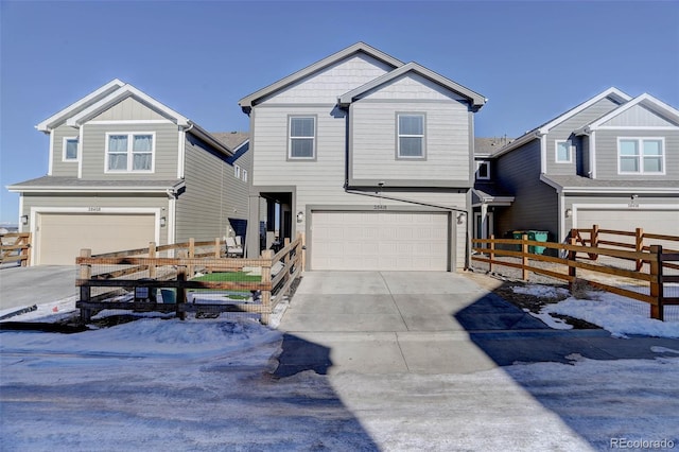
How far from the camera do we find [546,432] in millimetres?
2625

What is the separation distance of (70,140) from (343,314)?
1450cm

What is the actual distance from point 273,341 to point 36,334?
12.0ft

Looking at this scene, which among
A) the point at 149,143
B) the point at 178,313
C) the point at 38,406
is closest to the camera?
the point at 38,406

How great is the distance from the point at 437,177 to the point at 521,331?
6421 mm

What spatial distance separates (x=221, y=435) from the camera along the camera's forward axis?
260 centimetres

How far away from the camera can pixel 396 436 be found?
8.45 ft

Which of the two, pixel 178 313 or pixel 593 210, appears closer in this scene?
pixel 178 313

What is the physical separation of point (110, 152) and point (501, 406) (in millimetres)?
14782

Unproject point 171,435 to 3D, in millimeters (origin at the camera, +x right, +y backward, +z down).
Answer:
(-1367, -2598, 1704)

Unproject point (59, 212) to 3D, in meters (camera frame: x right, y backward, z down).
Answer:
(-10.64, -12.16, -0.50)

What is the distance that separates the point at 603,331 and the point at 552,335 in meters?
0.89

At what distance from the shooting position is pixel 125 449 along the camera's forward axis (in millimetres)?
2422

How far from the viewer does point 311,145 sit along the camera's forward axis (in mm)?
10883

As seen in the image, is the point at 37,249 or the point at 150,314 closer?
the point at 150,314

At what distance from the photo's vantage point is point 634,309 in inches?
238

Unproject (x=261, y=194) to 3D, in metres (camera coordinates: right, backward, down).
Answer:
(-2.70, -11.05, -1.08)

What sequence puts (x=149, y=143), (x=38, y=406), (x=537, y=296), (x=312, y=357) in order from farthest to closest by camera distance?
1. (x=149, y=143)
2. (x=537, y=296)
3. (x=312, y=357)
4. (x=38, y=406)

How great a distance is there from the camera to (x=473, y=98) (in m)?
10.5

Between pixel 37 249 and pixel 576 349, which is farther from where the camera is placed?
pixel 37 249

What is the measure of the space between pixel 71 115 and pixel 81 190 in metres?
4.12

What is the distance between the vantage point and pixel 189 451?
2.41 metres

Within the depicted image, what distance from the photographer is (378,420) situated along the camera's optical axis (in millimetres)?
2793
